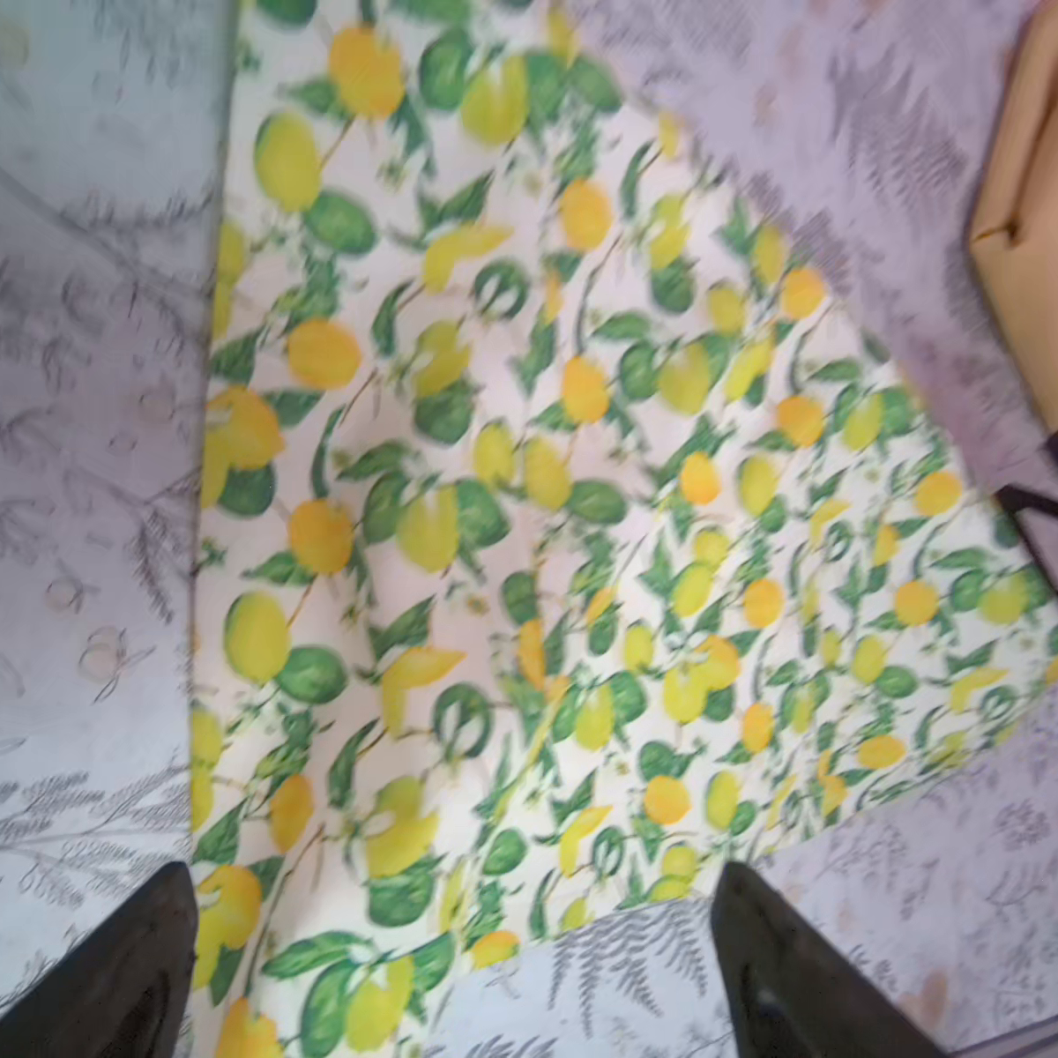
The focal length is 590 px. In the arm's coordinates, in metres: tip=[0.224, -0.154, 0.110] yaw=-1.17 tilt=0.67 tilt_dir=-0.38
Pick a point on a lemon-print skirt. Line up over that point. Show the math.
Lemon-print skirt: pixel (620, 600)
Going straight down, the gripper lands at: (306, 719)
Gap right in the image ≈ 0.124 m
Gap up in the image ≈ 0.028 m
Image right, in the arm's axes = (cos(yaw), sin(yaw)) = (cos(-1.17), sin(-1.17)) = (0.390, -0.921)
Image up, in the arm's axes = (-sin(yaw), cos(yaw)) = (0.921, 0.390)
Move = gap right × image right + gap up × image up = 0.124 × (0.390, -0.921) + 0.028 × (0.921, 0.390) = (0.074, -0.103) m
Target = tip + move = (0.224, -0.154) + (0.074, -0.103) = (0.298, -0.257) m
Distance to move = √(0.074² + (-0.103)²) = 0.127 m
Lined up before the move (within 0.02 m)? 0.127 ≥ 0.02, so no
